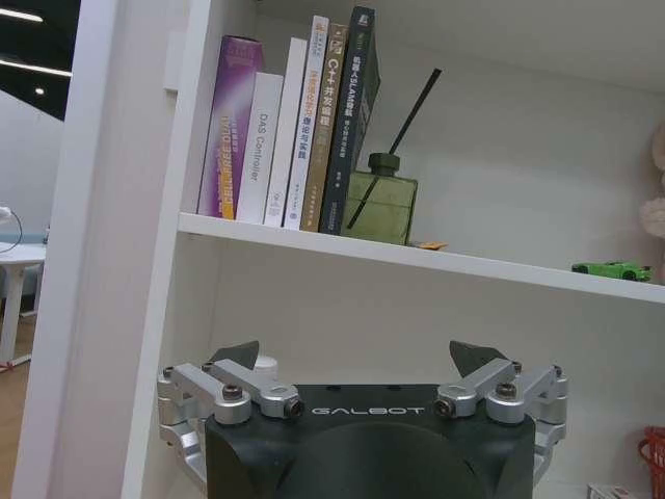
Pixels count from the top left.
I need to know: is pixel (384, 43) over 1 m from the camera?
no
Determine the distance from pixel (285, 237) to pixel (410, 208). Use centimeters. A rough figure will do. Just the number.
19
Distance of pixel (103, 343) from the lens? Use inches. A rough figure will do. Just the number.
25
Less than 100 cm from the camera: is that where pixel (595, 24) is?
yes
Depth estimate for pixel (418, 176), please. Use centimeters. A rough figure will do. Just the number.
65
